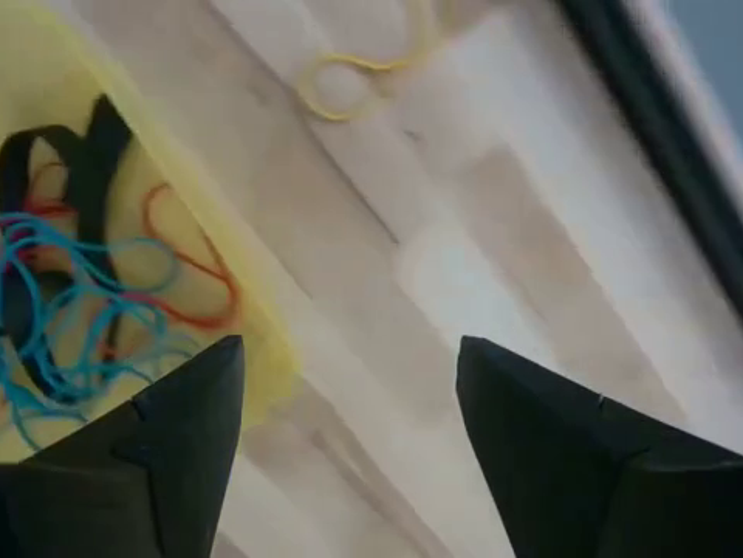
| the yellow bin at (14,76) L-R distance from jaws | left by 16cm |
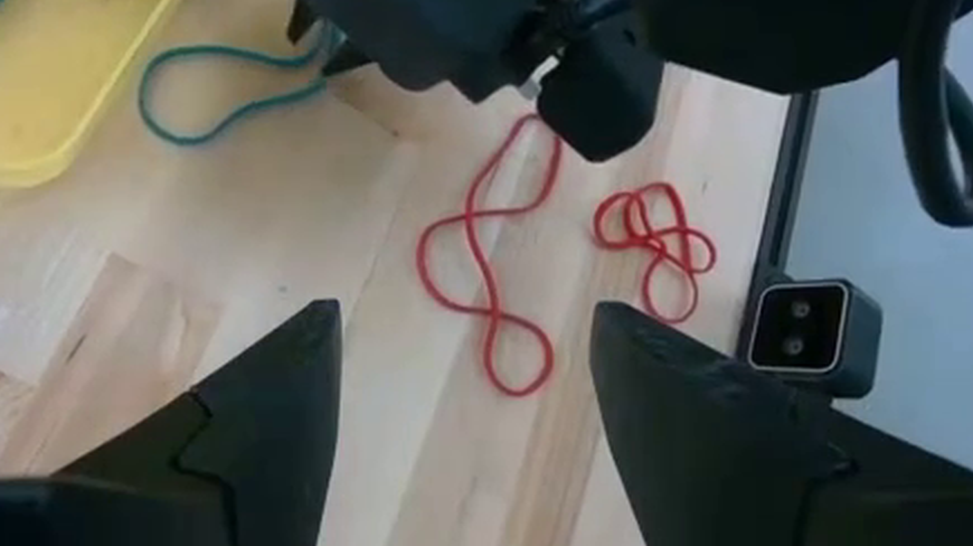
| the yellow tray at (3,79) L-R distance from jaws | left by 14cm |
